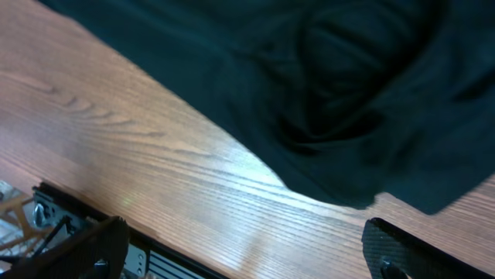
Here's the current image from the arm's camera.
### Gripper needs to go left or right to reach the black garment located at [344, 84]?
Right

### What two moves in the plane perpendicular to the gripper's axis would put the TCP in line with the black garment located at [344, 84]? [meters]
Right: 0.088 m, then up: 0.022 m

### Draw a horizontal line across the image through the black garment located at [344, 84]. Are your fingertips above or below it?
Below

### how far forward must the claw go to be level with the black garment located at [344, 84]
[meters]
0.154 m

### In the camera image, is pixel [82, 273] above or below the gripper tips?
Below

